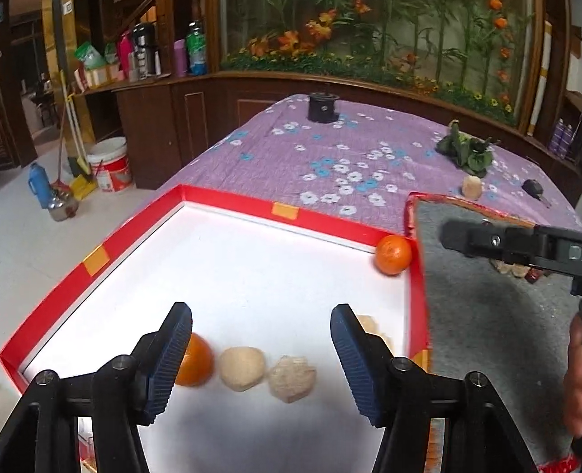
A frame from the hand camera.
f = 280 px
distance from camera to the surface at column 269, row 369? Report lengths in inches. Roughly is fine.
6 inches

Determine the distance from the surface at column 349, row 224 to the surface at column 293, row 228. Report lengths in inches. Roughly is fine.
2 inches

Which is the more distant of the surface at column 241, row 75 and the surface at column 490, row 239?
The surface at column 241, row 75

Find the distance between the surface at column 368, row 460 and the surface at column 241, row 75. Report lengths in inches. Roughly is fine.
62 inches

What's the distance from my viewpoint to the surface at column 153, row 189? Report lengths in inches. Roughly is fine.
67 inches

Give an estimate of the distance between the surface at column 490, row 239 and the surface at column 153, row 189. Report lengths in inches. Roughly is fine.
76 inches

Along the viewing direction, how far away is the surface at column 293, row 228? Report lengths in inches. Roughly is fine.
11 inches

